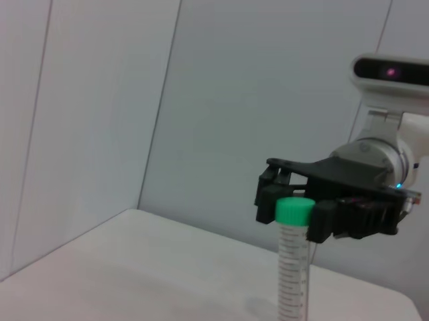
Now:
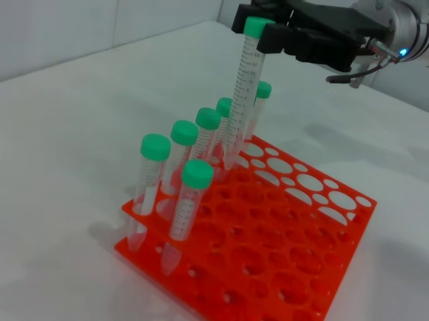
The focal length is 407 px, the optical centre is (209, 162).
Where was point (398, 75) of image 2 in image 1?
[338, 248]
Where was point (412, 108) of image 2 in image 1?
[363, 283]
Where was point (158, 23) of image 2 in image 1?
[71, 228]
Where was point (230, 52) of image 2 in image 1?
[160, 247]
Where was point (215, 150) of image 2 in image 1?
out of view
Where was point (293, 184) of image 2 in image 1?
out of view
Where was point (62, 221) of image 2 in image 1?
out of view
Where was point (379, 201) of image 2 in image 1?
out of view
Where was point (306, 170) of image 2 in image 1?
out of view
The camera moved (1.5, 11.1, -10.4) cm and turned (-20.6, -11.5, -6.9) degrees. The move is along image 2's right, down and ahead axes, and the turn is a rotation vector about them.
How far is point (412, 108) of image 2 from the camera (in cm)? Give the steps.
Same point in image 1: (363, 283)
Lens distortion: small
Without the rotation = (363, 283) rotated by (20.6, 11.5, 6.9) degrees = (447, 161)
Disparity in y = 161 - 108 = 53 px
Pixels from centre = 161 - 162 = -1 px
Depth = (focal length * move down - pixels from centre * move ahead) / disparity = (407 * 11.1 - (-1) * (-10.4)) / 53 = (4517.7 - 10.4) / 53 = 4507.3 / 53 = 85.0 cm
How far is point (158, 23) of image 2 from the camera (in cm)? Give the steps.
Same point in image 1: (71, 228)
Lens distortion: small
Without the rotation = (71, 228) rotated by (20.6, 11.5, 6.9) degrees = (159, 68)
Disparity in y = 68 - 23 = 45 px
Pixels from centre = 68 - 162 = -94 px
Depth = (focal length * move down - pixels from centre * move ahead) / disparity = (407 * 11.1 - (-94) * (-10.4)) / 45 = (4517.7 - 977.6) / 45 = 3540.1 / 45 = 78.7 cm
